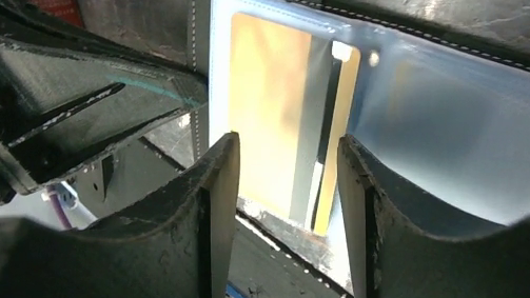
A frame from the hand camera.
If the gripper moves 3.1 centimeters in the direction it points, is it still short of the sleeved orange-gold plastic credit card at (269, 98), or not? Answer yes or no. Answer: no
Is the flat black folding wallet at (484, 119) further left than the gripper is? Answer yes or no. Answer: no
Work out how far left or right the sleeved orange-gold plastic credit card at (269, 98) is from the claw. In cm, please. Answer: left by 0.7 centimeters
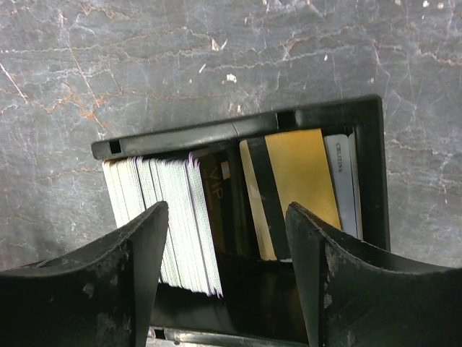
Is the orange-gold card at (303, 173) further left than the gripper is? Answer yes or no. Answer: no
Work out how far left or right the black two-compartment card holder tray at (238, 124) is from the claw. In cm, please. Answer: right by 0.6 centimeters
